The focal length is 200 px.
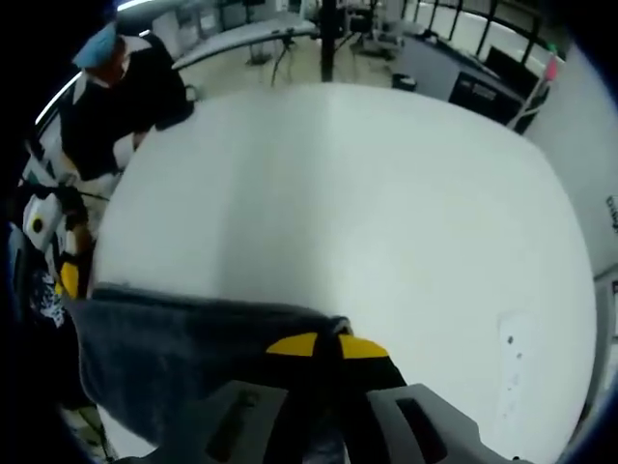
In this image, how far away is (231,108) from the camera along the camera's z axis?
0.920 ft

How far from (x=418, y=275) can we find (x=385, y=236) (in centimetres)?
4.8

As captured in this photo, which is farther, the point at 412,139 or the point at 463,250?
the point at 412,139

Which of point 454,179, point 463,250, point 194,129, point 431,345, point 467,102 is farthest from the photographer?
point 467,102

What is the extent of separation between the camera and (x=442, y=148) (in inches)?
9.88

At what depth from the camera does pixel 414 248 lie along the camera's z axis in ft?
0.602

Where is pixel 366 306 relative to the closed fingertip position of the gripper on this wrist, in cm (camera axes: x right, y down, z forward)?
(2.5, -0.1, 3.4)

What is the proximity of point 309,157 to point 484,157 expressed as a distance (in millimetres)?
310

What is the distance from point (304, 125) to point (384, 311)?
0.253 meters

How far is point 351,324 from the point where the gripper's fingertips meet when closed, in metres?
0.032

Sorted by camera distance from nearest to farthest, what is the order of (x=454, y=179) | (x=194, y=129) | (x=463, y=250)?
(x=463, y=250)
(x=454, y=179)
(x=194, y=129)

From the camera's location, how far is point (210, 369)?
11.6cm

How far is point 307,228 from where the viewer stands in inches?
7.44

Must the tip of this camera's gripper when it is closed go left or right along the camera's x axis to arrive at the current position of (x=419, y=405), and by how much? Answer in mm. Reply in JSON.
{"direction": "right", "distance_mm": 23}

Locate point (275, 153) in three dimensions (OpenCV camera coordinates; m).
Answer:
(-0.057, -0.108, 0.229)

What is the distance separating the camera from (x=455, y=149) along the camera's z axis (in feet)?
0.833

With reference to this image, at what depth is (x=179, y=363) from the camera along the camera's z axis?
0.116 meters

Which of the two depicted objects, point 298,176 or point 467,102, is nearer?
point 298,176

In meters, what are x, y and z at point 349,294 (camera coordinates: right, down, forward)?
(0.022, 0.044, 0.166)

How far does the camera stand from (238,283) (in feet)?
0.545

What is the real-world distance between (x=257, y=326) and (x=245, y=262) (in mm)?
67

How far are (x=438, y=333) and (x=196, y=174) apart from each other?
12.71 inches

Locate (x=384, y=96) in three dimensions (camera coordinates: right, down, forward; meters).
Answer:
(0.119, -0.278, 0.307)

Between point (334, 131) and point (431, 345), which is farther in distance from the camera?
point (334, 131)

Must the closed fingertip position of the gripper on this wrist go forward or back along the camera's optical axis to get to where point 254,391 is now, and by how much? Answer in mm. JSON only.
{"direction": "back", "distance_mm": 74}

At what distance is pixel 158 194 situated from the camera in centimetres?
20.5

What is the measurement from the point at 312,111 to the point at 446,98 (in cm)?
181.9
